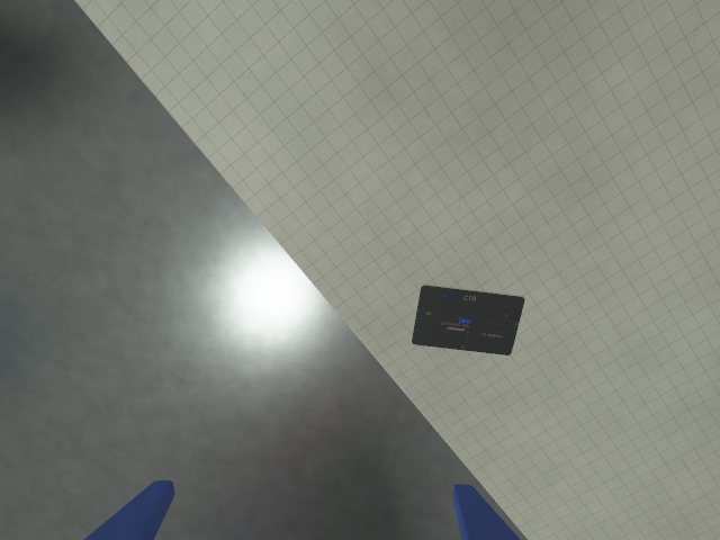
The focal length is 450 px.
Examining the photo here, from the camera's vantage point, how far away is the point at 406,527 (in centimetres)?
158.8

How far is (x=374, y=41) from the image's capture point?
313 mm

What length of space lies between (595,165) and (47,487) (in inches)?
76.47

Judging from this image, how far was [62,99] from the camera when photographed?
1164 mm

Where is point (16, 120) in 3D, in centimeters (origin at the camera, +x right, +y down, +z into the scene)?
(-90.0, -39.0, 118.3)

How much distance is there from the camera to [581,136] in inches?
13.00

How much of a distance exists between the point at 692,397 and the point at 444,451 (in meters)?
1.19

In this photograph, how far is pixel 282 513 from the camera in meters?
1.58

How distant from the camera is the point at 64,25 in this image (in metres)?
1.11

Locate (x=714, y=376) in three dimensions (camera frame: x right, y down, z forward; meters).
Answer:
(0.306, 0.092, 0.390)

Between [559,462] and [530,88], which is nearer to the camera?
[530,88]

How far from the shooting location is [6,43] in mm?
1125

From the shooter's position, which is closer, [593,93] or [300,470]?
[593,93]

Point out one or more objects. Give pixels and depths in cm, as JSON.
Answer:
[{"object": "card", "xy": [467, 320], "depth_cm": 37.7}]

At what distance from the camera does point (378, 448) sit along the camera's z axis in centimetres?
148.5

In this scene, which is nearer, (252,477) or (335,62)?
(335,62)

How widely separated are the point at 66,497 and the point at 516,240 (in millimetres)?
1863

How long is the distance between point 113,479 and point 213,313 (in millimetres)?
746
